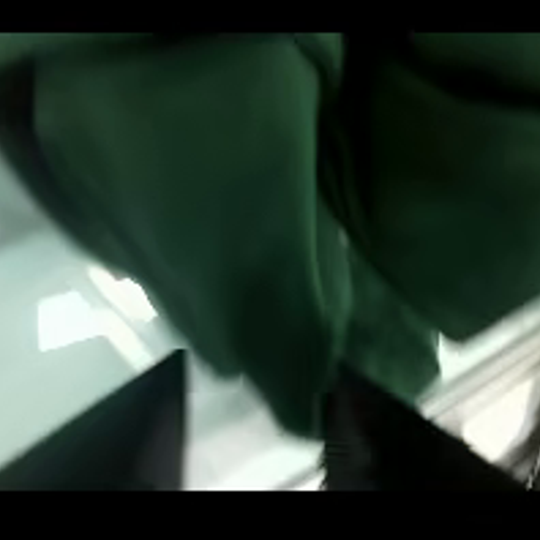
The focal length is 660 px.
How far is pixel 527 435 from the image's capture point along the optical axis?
496mm

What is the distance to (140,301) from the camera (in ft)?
0.686

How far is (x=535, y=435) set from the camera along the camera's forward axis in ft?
1.626

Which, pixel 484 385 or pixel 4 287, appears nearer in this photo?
pixel 4 287

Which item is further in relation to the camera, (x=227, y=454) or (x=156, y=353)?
(x=227, y=454)

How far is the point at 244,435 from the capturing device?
0.281 m

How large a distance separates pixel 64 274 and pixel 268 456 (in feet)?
0.505

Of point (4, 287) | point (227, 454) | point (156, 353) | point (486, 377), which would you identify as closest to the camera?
point (4, 287)

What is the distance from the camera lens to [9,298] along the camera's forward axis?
17.6cm

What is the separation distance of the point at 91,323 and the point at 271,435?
0.410ft

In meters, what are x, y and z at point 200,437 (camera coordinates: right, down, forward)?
(-0.028, 0.067, 0.260)

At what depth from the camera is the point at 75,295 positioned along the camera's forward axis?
191 millimetres

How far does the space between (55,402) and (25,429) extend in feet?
0.038

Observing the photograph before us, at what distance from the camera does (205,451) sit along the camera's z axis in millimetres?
266

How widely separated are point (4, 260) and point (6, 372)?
0.035m

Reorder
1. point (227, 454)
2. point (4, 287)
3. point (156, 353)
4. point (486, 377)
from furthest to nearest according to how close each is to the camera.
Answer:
point (486, 377), point (227, 454), point (156, 353), point (4, 287)

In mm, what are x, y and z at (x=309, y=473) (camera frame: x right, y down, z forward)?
(20, 103, 331)

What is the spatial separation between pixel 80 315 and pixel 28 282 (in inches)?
0.84

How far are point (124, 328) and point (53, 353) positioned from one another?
0.024 meters

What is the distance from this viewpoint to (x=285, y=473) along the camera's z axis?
0.315 meters

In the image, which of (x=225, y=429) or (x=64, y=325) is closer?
(x=64, y=325)

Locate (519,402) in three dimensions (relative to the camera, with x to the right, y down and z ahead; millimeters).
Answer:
(176, 94, 464)

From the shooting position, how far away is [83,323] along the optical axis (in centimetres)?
19.6
